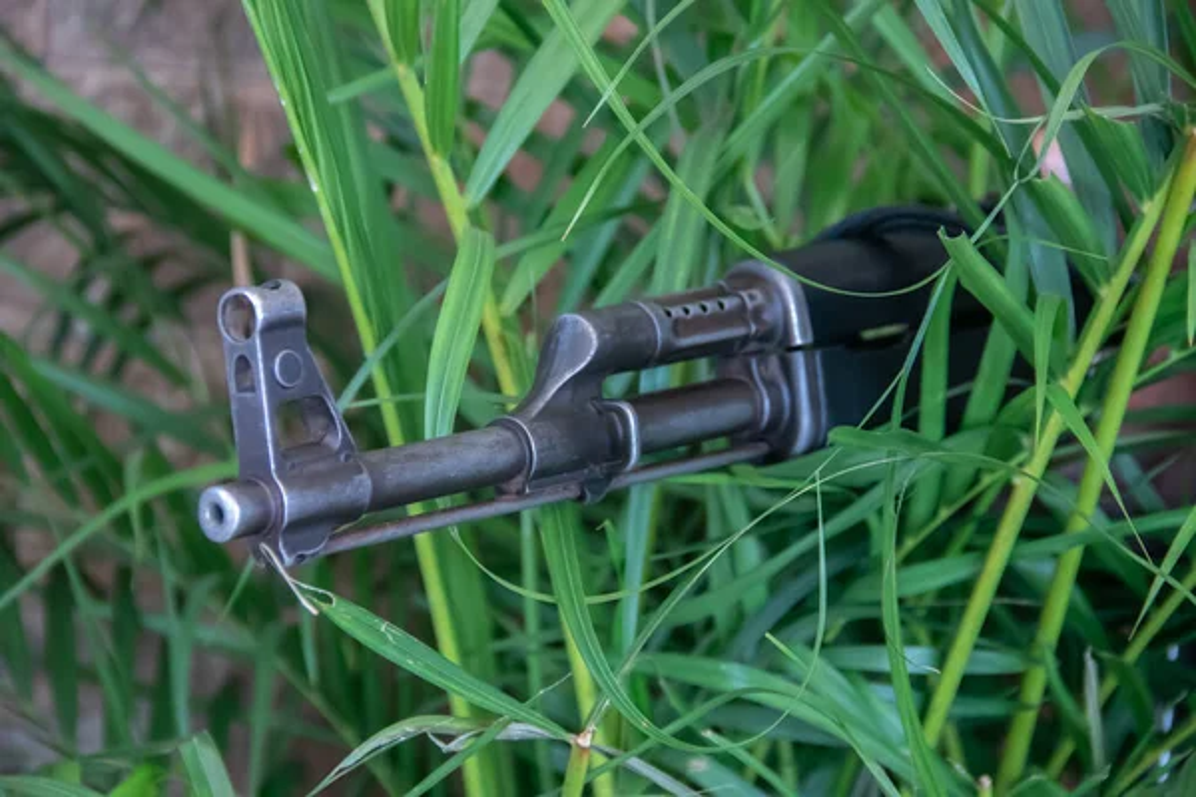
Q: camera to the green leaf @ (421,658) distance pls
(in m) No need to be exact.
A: approx. 0.64 meters
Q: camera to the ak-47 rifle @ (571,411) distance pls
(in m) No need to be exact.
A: approx. 0.65 meters
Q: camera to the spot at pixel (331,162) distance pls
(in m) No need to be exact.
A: approx. 0.69 meters
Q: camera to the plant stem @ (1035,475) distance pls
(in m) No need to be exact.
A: approx. 0.70 meters
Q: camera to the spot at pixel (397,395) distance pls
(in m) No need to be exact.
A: approx. 0.75 meters
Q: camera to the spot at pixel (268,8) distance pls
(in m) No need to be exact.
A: approx. 0.64 meters
